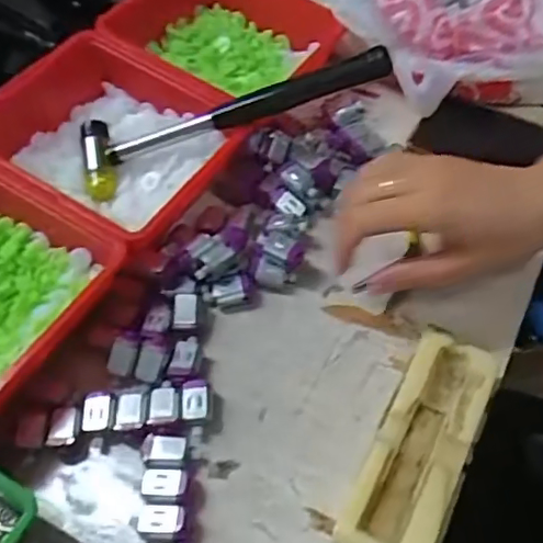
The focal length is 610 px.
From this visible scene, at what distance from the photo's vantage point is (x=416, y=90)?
50.2 centimetres

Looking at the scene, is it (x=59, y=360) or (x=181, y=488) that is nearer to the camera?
(x=181, y=488)

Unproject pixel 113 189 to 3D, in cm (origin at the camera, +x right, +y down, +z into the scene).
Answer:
(-12.0, -6.2, 47.5)

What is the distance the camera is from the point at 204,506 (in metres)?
0.344

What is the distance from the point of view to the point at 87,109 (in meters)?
0.518

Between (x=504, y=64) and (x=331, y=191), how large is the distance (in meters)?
0.170

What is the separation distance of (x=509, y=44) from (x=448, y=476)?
1.107ft

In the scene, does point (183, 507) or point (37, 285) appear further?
point (37, 285)

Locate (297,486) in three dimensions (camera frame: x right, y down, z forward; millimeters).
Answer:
(15, 123, 346)

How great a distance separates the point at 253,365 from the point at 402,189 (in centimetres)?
14.5

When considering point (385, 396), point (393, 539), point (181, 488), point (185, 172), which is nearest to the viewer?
point (393, 539)

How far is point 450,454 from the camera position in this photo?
328 millimetres

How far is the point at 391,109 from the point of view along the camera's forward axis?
521 millimetres

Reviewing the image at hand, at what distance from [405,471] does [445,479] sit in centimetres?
2.3

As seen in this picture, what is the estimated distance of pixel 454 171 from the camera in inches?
14.04

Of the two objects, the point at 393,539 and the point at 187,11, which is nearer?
the point at 393,539

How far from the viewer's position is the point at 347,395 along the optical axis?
382 mm

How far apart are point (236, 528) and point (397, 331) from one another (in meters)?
0.160

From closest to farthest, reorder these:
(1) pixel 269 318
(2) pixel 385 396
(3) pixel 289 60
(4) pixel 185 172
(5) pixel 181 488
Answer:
(5) pixel 181 488 < (2) pixel 385 396 < (1) pixel 269 318 < (4) pixel 185 172 < (3) pixel 289 60

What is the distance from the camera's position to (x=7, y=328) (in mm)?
397

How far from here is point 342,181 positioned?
47.1cm

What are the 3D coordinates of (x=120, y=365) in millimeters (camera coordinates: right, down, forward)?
(-96, 60, 390)

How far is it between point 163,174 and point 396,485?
0.281 meters
